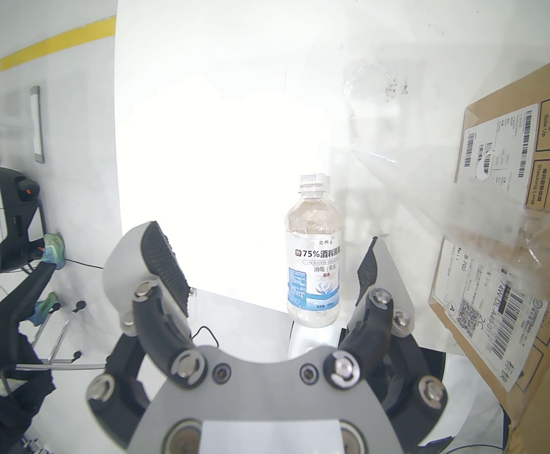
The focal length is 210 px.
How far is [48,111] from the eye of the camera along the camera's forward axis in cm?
115.6

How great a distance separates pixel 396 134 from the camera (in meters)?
0.23

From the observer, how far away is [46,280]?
4.135 feet

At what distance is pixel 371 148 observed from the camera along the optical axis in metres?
0.24

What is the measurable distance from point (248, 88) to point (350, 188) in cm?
18.2

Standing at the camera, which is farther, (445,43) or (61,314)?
(61,314)

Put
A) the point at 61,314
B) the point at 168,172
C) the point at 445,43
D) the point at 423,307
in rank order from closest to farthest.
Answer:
1. the point at 445,43
2. the point at 423,307
3. the point at 168,172
4. the point at 61,314

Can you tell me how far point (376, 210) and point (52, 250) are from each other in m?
1.95

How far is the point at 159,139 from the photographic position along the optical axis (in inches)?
12.23

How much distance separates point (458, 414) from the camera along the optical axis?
1.829 ft

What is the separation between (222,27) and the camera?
0.25 metres

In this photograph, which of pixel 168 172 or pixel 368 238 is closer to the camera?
pixel 368 238

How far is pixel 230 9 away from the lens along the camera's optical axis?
0.24m

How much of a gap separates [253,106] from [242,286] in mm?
262

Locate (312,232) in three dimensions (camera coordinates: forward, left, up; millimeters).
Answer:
(219, -47, -3)

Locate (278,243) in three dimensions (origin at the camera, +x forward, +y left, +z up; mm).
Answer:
(296, -15, -20)

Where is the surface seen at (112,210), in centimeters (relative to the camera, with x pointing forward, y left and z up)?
(118.3, 92.2, 11.0)

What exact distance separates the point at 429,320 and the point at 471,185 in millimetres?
178

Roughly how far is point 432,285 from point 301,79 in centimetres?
30.2

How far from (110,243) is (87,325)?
0.85 m

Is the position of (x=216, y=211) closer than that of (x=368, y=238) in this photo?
No

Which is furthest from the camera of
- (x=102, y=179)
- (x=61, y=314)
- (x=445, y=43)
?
(x=61, y=314)

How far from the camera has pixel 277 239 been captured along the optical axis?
29.5 cm
